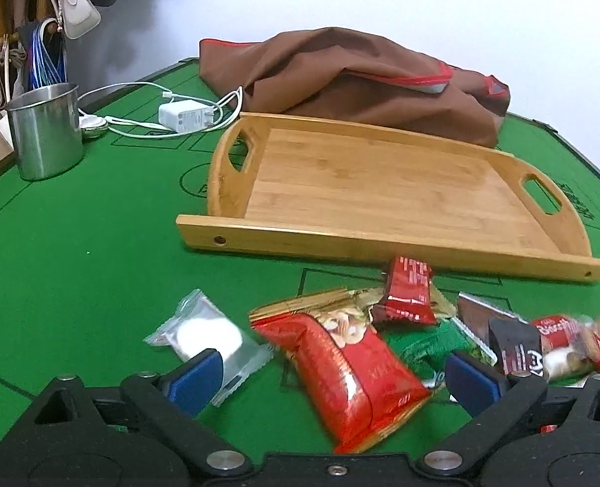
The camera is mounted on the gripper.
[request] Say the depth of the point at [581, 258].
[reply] roughly 10.1in
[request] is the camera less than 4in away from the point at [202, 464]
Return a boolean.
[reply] true
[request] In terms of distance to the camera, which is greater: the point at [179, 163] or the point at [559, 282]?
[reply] the point at [179, 163]
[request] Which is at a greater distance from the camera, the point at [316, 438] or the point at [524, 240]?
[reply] the point at [524, 240]
